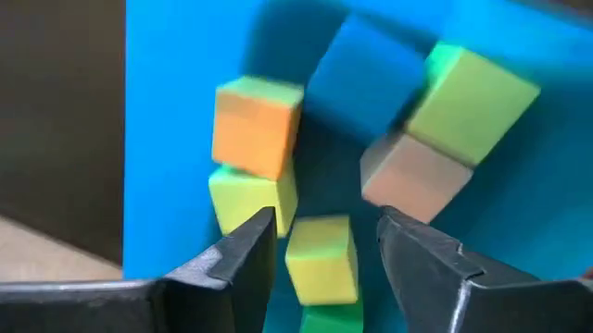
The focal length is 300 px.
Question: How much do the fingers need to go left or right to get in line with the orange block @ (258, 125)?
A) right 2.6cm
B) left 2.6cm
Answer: B) left 2.6cm

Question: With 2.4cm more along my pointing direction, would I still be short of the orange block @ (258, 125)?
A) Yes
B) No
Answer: B) No

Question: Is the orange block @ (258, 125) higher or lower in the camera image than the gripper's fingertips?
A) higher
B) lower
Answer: A) higher

